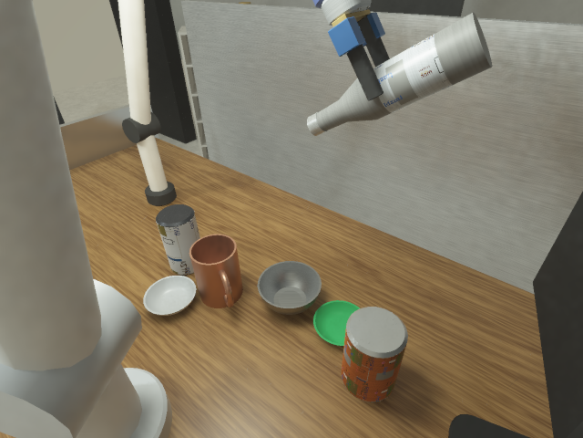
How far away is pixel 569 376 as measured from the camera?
0.35m

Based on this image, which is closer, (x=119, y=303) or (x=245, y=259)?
(x=119, y=303)

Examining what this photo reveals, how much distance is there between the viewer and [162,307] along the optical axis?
595mm

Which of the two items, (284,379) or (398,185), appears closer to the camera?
(284,379)

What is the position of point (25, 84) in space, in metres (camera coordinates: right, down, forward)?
(-0.131, -0.066, 0.172)

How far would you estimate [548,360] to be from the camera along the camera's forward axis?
0.40 meters

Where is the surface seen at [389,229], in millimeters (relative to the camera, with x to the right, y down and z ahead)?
(284, 30, 1017)

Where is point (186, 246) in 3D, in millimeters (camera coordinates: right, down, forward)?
(-187, 49, 621)

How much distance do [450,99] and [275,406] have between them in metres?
0.68

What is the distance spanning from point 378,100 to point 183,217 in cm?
36.9

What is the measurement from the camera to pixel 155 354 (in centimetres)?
52.9

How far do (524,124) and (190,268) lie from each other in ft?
2.29

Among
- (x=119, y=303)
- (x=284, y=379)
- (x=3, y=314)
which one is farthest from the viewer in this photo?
(x=284, y=379)

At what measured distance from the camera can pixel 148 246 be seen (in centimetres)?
73.1

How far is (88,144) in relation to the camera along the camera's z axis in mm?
1030

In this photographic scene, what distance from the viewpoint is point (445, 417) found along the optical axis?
0.45 metres

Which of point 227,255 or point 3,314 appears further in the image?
point 227,255

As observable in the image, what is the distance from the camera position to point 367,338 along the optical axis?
0.42 m

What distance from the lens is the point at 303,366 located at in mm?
508

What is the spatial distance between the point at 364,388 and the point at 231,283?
0.842ft

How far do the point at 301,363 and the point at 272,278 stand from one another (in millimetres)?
158

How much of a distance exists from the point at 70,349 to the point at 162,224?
0.32 meters

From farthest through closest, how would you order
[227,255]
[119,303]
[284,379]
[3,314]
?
[227,255]
[284,379]
[119,303]
[3,314]
